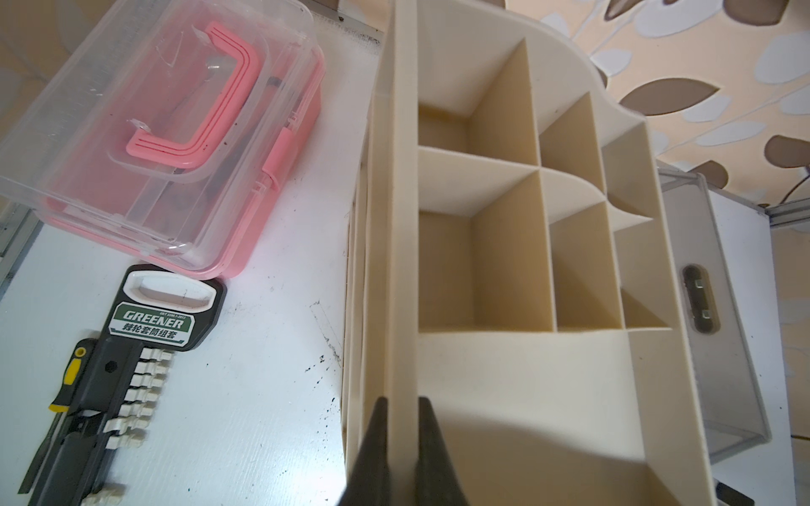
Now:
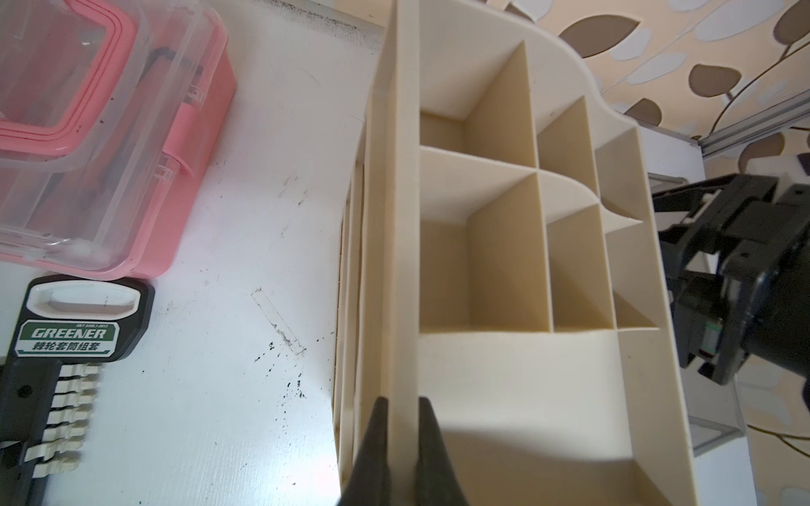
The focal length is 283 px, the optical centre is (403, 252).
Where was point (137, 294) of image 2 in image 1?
[213, 291]
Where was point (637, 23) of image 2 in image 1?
[716, 89]
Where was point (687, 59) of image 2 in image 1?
[766, 129]
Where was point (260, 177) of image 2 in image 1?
[330, 196]
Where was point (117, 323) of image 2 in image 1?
[193, 316]
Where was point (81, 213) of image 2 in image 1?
[194, 220]
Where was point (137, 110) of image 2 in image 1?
[250, 133]
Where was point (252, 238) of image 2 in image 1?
[317, 253]
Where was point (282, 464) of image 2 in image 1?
[318, 478]
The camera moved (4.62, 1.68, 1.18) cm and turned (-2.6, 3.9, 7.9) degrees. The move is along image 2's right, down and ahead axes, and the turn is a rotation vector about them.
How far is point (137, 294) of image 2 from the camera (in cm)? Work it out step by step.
Match in image 1: (213, 291)
Lens distortion: small
Without the rotation = (213, 291) rotated by (2.6, -3.9, -7.9) degrees = (192, 308)
Shift in x = 192 - 137 = 55 px
Pixels from centre = 192 - 403 = -211 px
Depth = (focal length * move right - pixels from centre * move ahead) / shift = (283 * 4.62 - (-211) * 1.18) / 55 = (1307.46 - (-248.98)) / 55 = 1556.44 / 55 = 28.3 cm
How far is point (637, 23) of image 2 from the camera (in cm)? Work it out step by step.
Match in image 1: (716, 89)
Lens distortion: small, but non-square pixels can throw off triangulation
Depth by eye: about 41.7 cm
